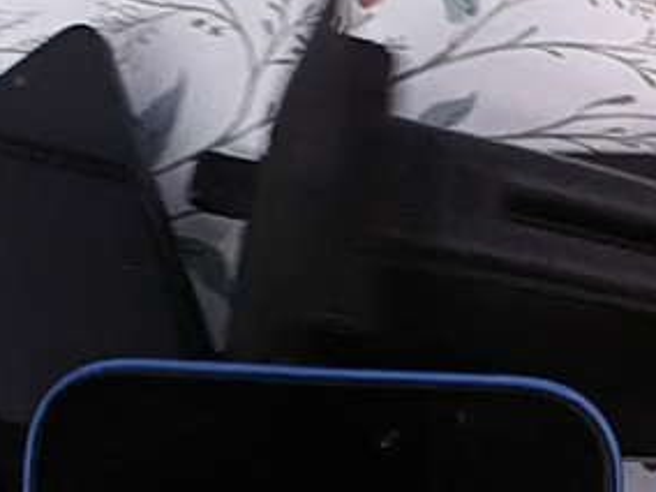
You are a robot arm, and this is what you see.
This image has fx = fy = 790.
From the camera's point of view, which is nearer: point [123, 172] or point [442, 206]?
Point [442, 206]
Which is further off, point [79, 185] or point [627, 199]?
Point [79, 185]
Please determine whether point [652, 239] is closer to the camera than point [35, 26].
Yep
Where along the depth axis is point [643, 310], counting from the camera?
12.7 centimeters
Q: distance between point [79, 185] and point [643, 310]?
13.7 centimeters
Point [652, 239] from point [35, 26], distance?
20.1 centimeters
